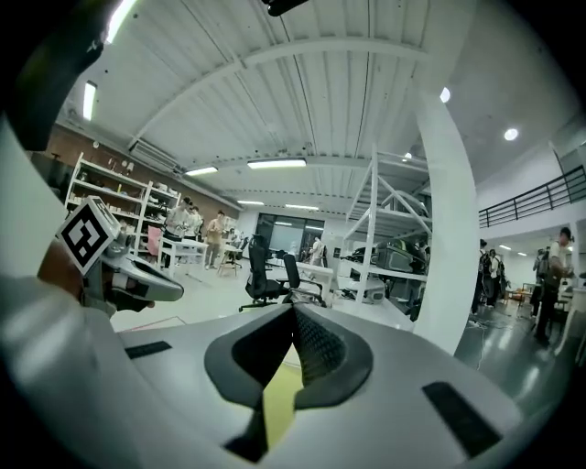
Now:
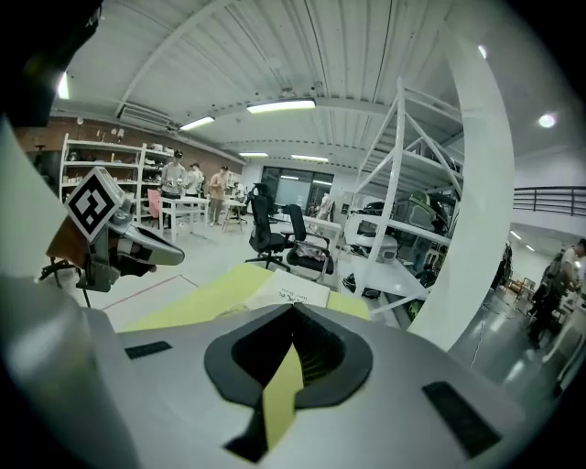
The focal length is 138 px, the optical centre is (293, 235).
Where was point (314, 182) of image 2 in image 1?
[306, 228]
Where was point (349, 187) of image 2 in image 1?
[339, 231]
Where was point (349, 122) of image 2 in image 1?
[335, 175]
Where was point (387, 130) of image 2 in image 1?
[366, 186]
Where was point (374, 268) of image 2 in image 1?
[361, 310]
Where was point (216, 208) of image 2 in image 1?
[212, 251]
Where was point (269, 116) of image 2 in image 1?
[266, 170]
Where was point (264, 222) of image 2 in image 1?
[260, 270]
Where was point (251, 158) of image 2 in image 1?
[248, 206]
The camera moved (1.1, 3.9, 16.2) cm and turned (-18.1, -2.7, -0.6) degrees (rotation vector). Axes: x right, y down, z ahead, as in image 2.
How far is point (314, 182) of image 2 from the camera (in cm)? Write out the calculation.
Same point in image 1: (306, 228)
Lens distortion: small
Corrected for the turn = (306, 228) rotated by (18.1, 2.7, 0.6) degrees = (314, 182)
Disparity in x = 314 - 314 = 0 px, too small to triangulate
Depth: about 493.0 cm
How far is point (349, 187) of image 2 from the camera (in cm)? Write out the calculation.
Same point in image 1: (339, 231)
Lens distortion: small
Corrected for the turn = (339, 231) rotated by (18.1, 2.7, 0.6) degrees = (350, 186)
Disparity in x = 350 - 349 = 1 px, too small to triangulate
Depth: about 477.2 cm
